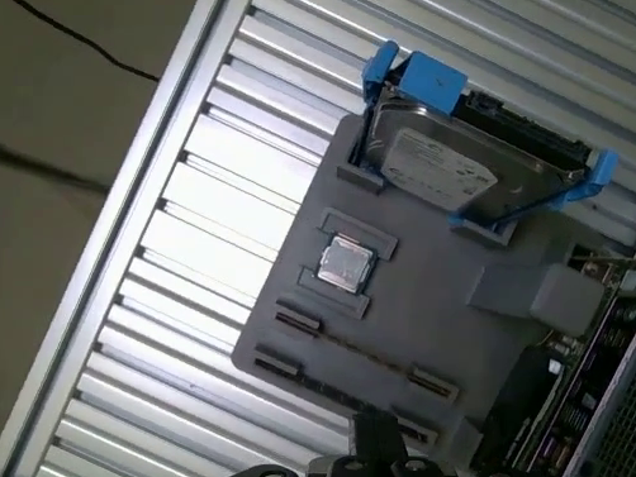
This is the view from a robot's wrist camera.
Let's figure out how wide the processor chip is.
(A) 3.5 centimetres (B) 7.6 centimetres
(A)
